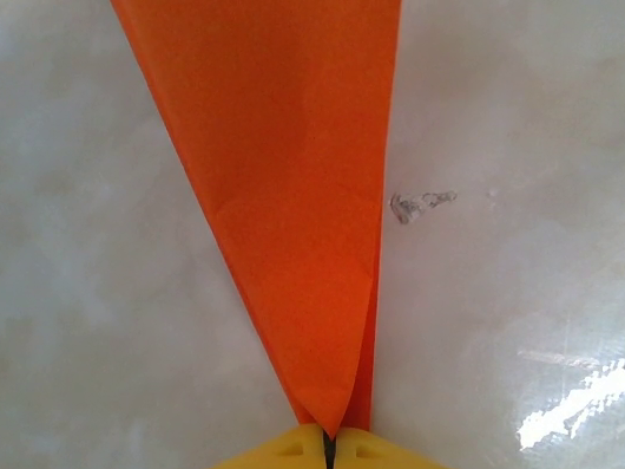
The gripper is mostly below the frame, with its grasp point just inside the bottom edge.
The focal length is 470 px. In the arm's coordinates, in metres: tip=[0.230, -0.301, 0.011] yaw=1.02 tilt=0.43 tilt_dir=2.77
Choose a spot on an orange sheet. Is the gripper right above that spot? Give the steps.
Orange sheet: pixel (269, 84)
Going straight down, the gripper lands at: (333, 448)
Offset right in the image ≈ -0.011 m
Offset up in the image ≈ 0.072 m
Image right, in the arm's axes = (cos(yaw), sin(yaw)) = (cos(1.02), sin(1.02)) = (0.523, 0.852)
Image up, in the arm's axes = (-sin(yaw), cos(yaw)) = (-0.852, 0.523)
Move = offset right * image right + offset up * image up = -0.011 * (0.523, 0.852) + 0.072 * (-0.852, 0.523) = (-0.067, 0.028) m
Goal = tip + move = (0.230, -0.301) + (-0.067, 0.028) = (0.163, -0.273) m
Length of the move = sqrt((-0.067)^2 + 0.028^2) = 0.073 m
Lined up (within 0.02 m)? 0.073 >= 0.02, so no
